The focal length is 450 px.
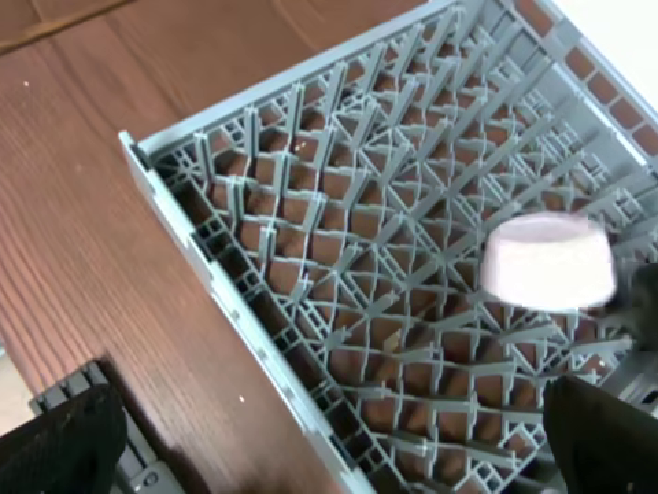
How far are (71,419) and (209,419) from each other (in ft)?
1.17

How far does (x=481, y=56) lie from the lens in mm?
580

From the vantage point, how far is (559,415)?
2.95 inches

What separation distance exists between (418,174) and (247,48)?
0.853 ft

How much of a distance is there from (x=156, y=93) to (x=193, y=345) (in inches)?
11.30

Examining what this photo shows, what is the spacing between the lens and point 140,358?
41.6 cm

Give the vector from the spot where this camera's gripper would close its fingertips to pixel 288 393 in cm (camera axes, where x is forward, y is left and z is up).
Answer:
(28.1, 3.3, -9.0)

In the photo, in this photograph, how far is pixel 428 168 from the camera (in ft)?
1.69

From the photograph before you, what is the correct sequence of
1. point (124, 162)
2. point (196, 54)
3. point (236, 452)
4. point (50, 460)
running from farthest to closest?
point (196, 54)
point (124, 162)
point (236, 452)
point (50, 460)

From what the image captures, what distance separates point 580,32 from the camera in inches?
19.95

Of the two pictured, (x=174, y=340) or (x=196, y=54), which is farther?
(x=196, y=54)

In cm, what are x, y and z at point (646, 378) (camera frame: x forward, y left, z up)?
(43.0, -31.0, -12.8)

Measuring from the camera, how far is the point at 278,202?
0.47 meters

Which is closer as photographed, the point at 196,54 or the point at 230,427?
the point at 230,427

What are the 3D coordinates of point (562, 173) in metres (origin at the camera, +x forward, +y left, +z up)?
(0.544, -0.287, 0.090)

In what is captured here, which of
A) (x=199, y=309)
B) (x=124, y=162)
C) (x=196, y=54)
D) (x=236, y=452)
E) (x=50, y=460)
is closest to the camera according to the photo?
(x=50, y=460)

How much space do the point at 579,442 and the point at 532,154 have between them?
54.4 centimetres

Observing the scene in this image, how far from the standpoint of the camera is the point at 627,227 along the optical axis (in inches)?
21.25

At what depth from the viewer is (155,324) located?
0.43 metres

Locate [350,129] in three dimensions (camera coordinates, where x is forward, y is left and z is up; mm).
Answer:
(515, -25, 135)

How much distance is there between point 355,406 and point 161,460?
18.0cm

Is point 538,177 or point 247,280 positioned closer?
point 247,280

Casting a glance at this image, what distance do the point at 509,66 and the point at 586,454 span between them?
618 mm

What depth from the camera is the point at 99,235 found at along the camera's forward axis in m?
0.45

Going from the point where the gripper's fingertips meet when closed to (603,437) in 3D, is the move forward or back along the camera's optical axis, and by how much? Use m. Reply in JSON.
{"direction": "back", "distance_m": 0.034}

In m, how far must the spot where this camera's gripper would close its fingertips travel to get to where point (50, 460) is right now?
0.05

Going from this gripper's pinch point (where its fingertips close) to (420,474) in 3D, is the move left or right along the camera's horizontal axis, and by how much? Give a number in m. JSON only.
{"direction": "right", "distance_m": 0.086}
